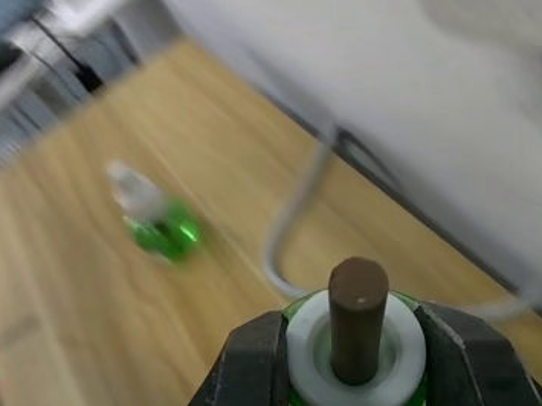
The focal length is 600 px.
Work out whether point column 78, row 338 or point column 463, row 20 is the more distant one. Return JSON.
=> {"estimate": "point column 78, row 338"}
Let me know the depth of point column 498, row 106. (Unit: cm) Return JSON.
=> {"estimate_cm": 26.8}
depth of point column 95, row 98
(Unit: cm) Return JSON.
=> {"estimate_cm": 64.0}
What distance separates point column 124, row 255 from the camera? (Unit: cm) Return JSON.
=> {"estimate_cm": 46.0}
